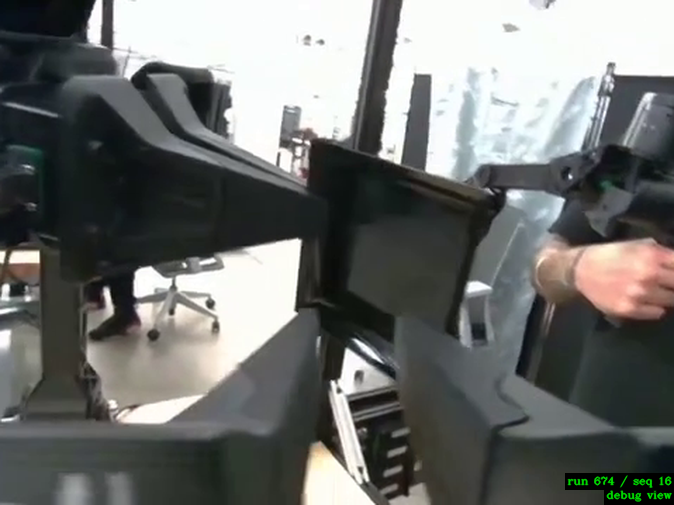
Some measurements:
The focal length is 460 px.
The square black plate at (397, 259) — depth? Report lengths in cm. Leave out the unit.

12.8

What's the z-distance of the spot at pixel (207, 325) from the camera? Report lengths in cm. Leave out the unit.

294.5

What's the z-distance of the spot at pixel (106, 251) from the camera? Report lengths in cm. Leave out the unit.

14.3

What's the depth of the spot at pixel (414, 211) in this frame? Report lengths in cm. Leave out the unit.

12.3

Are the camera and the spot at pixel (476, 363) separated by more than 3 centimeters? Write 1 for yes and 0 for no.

1

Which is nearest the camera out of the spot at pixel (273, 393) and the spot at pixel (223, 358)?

spot at pixel (273, 393)

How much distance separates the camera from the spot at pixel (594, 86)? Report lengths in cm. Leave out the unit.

207.4

